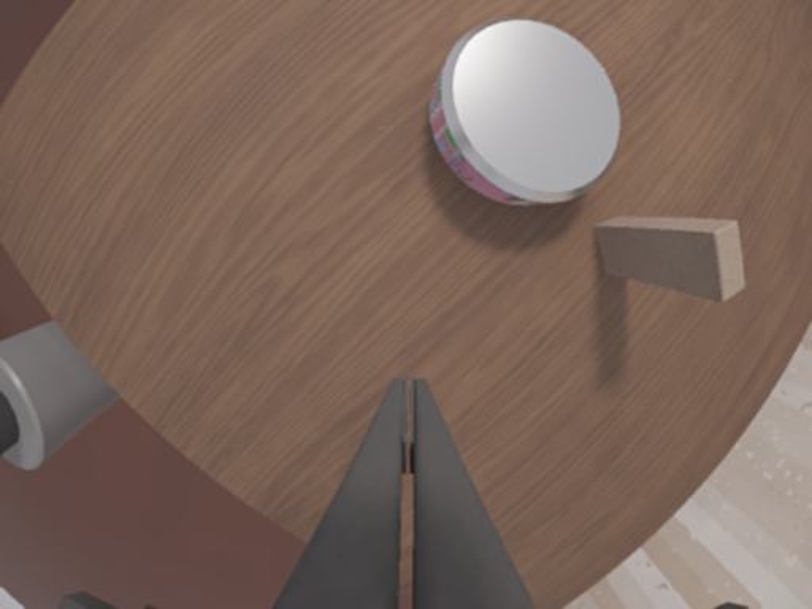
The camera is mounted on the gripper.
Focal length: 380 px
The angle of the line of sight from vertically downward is 13°.
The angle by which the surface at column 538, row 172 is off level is 0°.
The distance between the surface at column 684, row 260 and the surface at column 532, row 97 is 9 centimeters.
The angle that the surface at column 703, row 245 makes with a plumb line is 0°.
